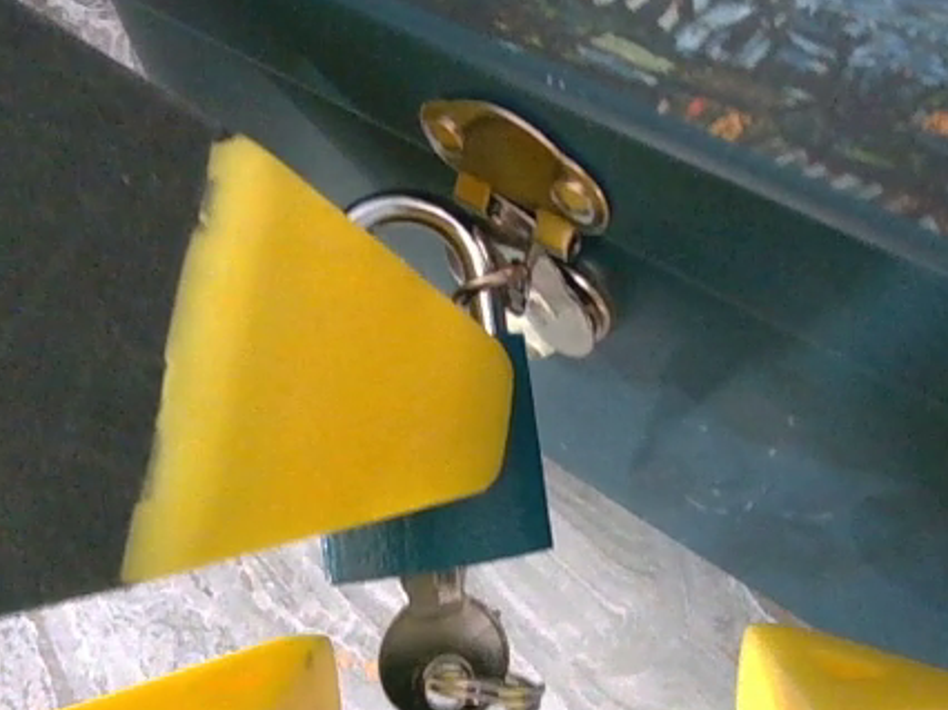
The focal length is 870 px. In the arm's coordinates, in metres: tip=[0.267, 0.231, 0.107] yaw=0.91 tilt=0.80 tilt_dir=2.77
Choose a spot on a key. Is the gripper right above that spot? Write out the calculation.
Key: at (432, 657)
Going straight down, the gripper lands at: (667, 650)
Gap right in the picture ≈ -0.012 m
Gap up in the picture ≈ 0.002 m
Picture right, in the arm's axes = (cos(yaw), sin(yaw)) = (cos(0.91), sin(0.91)) = (0.614, 0.790)
Picture up, in the arm's axes = (-sin(yaw), cos(yaw)) = (-0.790, 0.614)
Move = gap right × picture right + gap up × picture up = -0.012 × (0.614, 0.790) + 0.002 × (-0.790, 0.614) = (-0.009, -0.008) m
New position = tip + move = (0.267, 0.231) + (-0.009, -0.008) = (0.258, 0.223) m
Length of the move = √((-0.009)² + (-0.008)²) = 0.012 m
Lined up (within 0.02 m)? 0.012 < 0.02, so yes
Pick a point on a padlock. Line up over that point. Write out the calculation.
Padlock: at (470, 530)
Going straight down, the gripper lands at: (667, 650)
Gap right in the picture ≈ -0.005 m
Gap up in the picture ≈ 0.014 m
Picture right, in the arm's axes = (cos(yaw), sin(yaw)) = (cos(0.91), sin(0.91)) = (0.614, 0.790)
Picture up, in the arm's axes = (-sin(yaw), cos(yaw)) = (-0.790, 0.614)
Move = gap right × picture right + gap up × picture up = -0.005 × (0.614, 0.790) + 0.014 × (-0.790, 0.614) = (-0.014, 0.005) m
New position = tip + move = (0.267, 0.231) + (-0.014, 0.005) = (0.253, 0.236) m
Length of the move = √((-0.014)² + 0.005²) = 0.015 m
Already lined up (within 0.02 m)? 0.015 < 0.02, so yes
